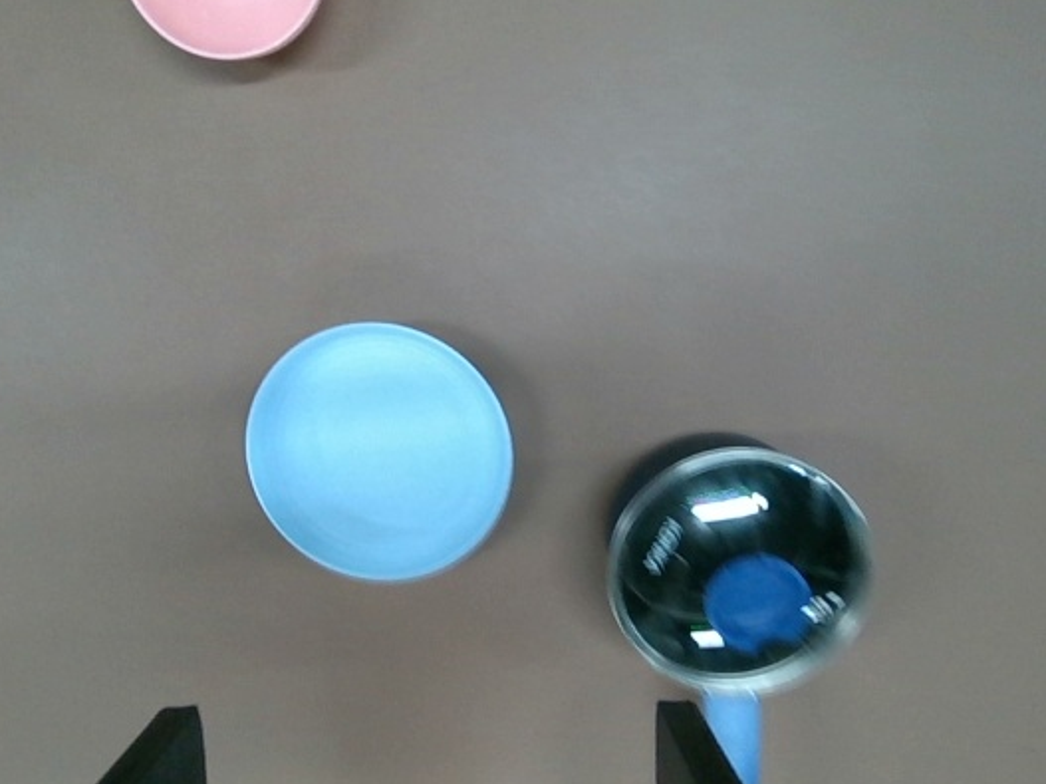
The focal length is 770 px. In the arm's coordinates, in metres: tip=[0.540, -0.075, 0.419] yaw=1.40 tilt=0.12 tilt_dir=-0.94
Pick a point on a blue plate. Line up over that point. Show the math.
Blue plate: pixel (382, 451)
Spot straight below the gripper: (509, 402)
Offset right in the image ≈ -0.098 m
Offset up in the image ≈ -0.037 m
Image right, in the arm's axes = (cos(yaw), sin(yaw)) = (cos(1.40), sin(1.40)) = (0.170, 0.985)
Image up, in the arm's axes = (-sin(yaw), cos(yaw)) = (-0.985, 0.170)
Move = offset right * image right + offset up * image up = -0.098 * (0.170, 0.985) + (-0.037) * (-0.985, 0.170) = (0.020, -0.103) m
Goal = tip + move = (0.540, -0.075) + (0.020, -0.103) = (0.560, -0.178) m
Distance to move = sqrt(0.020^2 + (-0.103)^2) = 0.105 m
Already lined up (within 0.02 m)? 0.105 >= 0.02, so no
